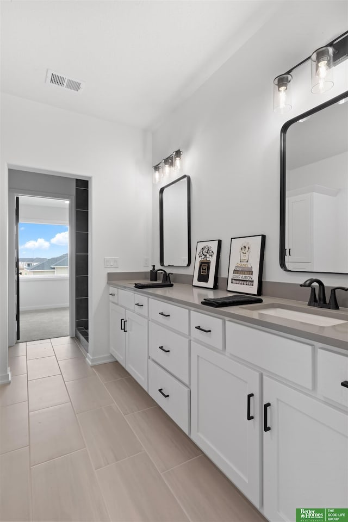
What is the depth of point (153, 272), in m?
2.984
